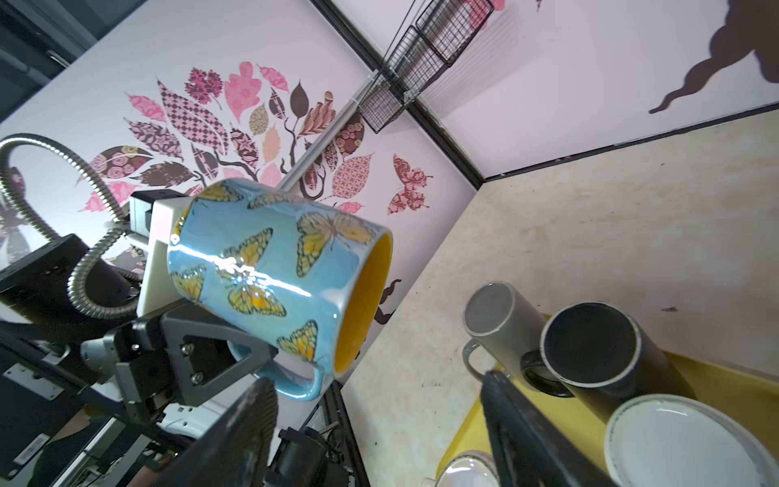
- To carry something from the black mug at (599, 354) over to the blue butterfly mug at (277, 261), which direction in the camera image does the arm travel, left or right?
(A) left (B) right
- (A)
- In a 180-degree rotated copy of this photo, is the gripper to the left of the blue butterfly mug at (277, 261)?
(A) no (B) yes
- (B)
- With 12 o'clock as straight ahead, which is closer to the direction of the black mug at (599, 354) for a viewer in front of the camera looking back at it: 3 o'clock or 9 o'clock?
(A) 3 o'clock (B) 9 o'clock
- (B)
